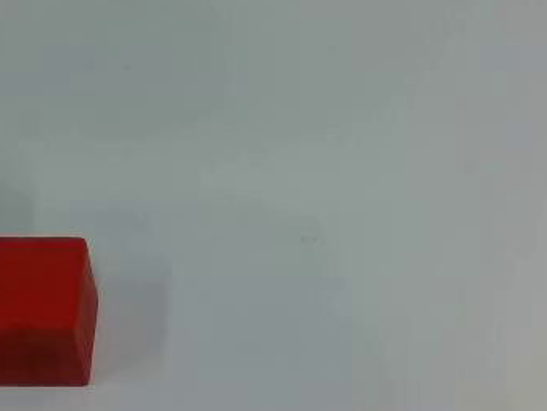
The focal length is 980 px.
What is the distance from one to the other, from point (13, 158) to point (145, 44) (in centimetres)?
11.6

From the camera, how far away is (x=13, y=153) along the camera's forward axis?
0.533 metres

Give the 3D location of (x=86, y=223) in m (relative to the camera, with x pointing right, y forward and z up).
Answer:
(-0.097, 0.502, -0.009)

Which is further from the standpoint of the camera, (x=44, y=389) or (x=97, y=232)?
(x=97, y=232)

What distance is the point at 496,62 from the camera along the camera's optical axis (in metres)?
0.586

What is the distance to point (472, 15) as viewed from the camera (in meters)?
0.613

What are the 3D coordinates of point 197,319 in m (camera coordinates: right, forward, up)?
(-0.036, 0.464, -0.055)

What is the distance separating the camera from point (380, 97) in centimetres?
56.6

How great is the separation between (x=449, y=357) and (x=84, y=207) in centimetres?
19.9

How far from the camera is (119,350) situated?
0.452 m

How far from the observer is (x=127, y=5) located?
0.617 metres

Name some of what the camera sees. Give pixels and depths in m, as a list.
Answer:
- red cube (32, 311): 0.408 m

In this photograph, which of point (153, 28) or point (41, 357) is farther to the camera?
point (153, 28)

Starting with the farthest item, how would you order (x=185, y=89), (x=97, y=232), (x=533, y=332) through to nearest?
(x=185, y=89)
(x=97, y=232)
(x=533, y=332)

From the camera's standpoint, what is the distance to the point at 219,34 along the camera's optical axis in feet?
1.967

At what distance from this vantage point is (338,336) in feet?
1.509

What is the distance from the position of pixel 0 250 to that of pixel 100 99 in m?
0.157

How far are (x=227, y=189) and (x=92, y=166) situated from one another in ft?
0.248
